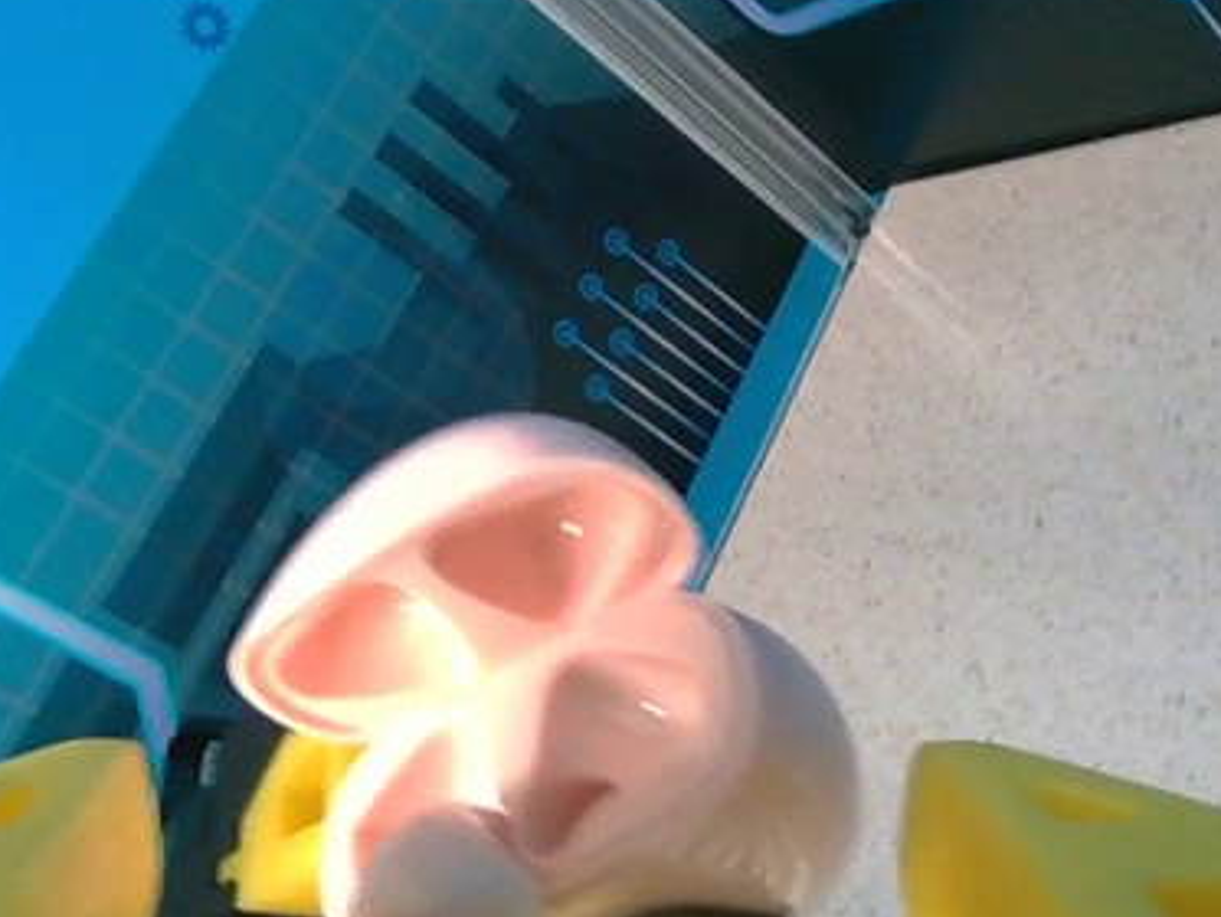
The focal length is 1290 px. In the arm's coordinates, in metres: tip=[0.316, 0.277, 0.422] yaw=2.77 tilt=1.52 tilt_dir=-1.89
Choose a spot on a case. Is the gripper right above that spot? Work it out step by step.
Case: pixel (689, 758)
Going straight down, the gripper lands at: (646, 878)
Error right in the image: about 0.006 m
Error up in the image: about 0.007 m
Image right, in the arm's axes = (cos(yaw), sin(yaw)) = (cos(2.77), sin(2.77)) = (-0.932, 0.363)
Image up, in the arm's axes = (-sin(yaw), cos(yaw)) = (-0.363, -0.932)
Move = error right * image right + error up * image up = 0.006 * (-0.932, 0.363) + 0.007 * (-0.363, -0.932) = (-0.008, -0.004) m
Goal = tip + move = (0.316, 0.277) + (-0.008, -0.004) = (0.308, 0.273) m
Distance to move = sqrt((-0.008)^2 + (-0.004)^2) = 0.009 m
Lined up (within 0.02 m)? 0.009 < 0.02, so yes
